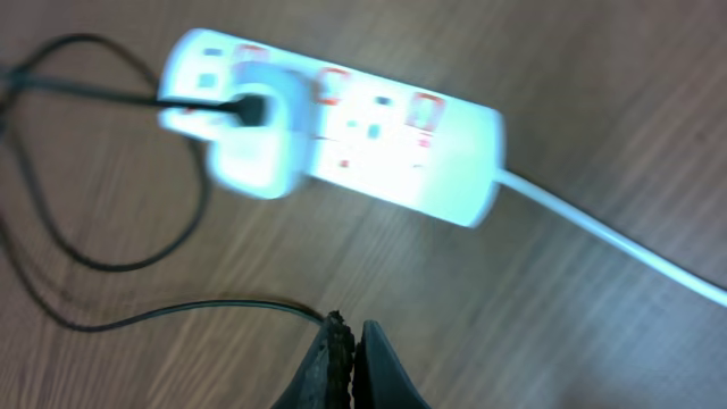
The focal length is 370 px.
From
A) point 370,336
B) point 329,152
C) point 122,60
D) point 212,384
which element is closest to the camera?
point 370,336

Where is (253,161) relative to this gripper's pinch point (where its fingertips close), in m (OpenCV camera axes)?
(-0.056, -0.057, 0.100)

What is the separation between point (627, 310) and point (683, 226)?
56mm

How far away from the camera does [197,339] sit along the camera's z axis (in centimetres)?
28.8

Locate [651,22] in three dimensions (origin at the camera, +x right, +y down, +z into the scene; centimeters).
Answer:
(15.3, -9.5, 19.2)

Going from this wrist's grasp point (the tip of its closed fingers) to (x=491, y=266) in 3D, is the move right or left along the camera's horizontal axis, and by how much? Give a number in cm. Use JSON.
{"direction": "right", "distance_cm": 8.2}

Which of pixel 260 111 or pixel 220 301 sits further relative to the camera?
pixel 220 301

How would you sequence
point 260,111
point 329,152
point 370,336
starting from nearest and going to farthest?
point 370,336, point 260,111, point 329,152

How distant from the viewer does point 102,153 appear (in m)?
0.281

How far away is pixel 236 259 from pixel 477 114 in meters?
0.191

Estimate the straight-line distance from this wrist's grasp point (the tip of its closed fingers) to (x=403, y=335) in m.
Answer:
0.167

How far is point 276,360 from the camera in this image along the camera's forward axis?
27.5 centimetres

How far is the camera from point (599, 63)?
0.200m

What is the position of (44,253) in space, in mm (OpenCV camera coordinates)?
(-268, 43, 309)

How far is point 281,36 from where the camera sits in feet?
0.771

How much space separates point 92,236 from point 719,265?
1.395ft

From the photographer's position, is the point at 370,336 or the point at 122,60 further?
the point at 122,60

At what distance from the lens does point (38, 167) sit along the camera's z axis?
296 millimetres

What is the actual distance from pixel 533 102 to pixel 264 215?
186 millimetres

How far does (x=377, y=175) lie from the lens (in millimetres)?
210

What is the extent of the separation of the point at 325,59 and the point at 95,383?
337 mm

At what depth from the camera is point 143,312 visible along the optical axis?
11.63 inches

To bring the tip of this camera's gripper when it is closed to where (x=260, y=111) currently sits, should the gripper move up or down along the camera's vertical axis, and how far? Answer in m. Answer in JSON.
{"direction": "up", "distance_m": 0.080}

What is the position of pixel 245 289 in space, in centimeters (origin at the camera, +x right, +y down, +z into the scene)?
(-8.4, 6.3, 27.1)

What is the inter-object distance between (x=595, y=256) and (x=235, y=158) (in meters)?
0.214

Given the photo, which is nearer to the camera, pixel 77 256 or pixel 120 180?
pixel 120 180

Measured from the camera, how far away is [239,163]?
0.652 ft
